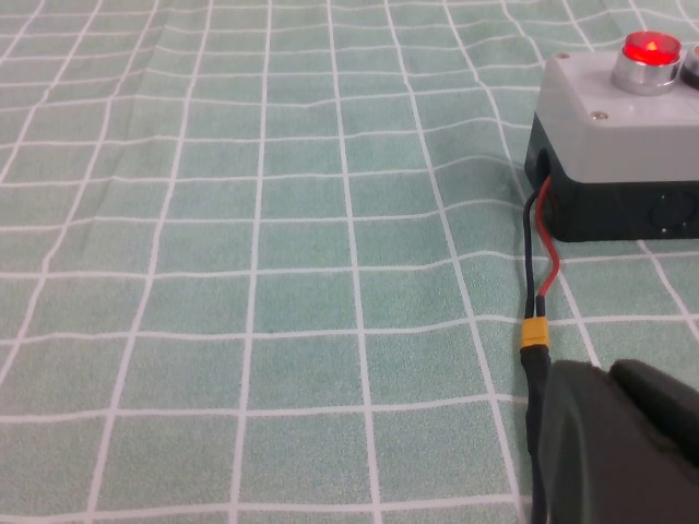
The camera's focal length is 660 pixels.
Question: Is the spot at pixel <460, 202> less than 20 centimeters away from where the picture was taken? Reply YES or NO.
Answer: NO

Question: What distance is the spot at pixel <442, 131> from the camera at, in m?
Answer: Maybe 0.411 meters.

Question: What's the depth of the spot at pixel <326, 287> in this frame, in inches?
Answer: 12.4 inches, roughly.

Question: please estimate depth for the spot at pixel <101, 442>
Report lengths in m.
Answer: About 0.259 meters.

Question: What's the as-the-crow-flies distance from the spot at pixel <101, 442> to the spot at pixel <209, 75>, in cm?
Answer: Somewhere around 31.1 centimeters.

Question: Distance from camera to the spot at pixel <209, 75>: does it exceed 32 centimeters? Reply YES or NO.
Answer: YES

